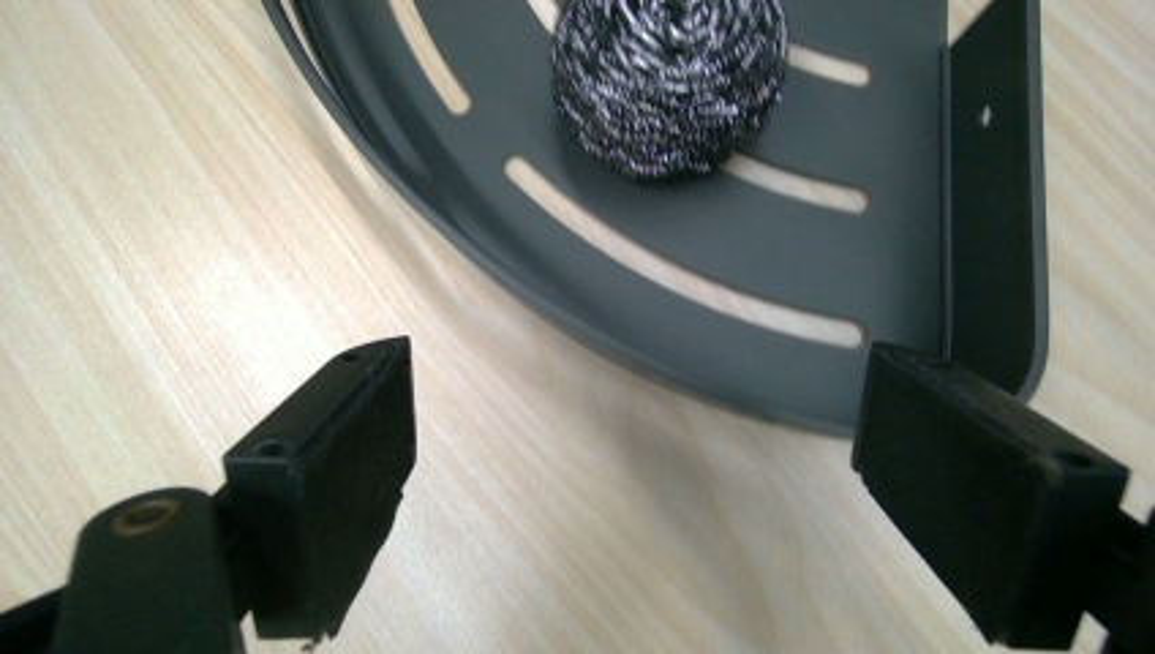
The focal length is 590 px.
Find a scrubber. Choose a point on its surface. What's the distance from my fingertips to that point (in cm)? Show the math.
Where the fingertips would meet: at (623, 361), depth ~ 11.2 cm
Scrubber: at (671, 83), depth ~ 14.4 cm
Ahead = object depth - fingertip depth = 14.4 - 11.2 = 3.2 cm
Right of the fingertips ~ 1.4 cm
Down from the fingertips ~ -6.6 cm
Total distance = sqrt(ahead**2 + right**2 + down**2) = sqrt(3.2**2 + 1.4**2 + (-6.6)**2) = 7.5 cm
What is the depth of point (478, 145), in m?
0.18
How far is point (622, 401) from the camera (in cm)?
17.2
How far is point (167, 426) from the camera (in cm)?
17.7
